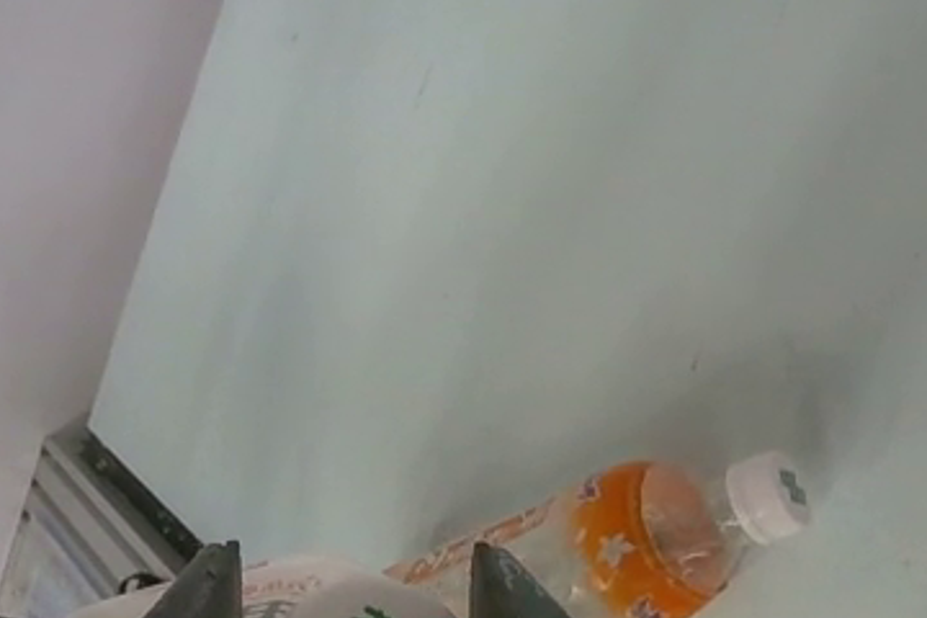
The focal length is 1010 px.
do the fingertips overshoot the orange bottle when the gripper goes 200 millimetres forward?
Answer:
Yes
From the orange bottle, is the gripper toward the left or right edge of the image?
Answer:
Left
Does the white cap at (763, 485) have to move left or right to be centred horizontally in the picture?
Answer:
Left
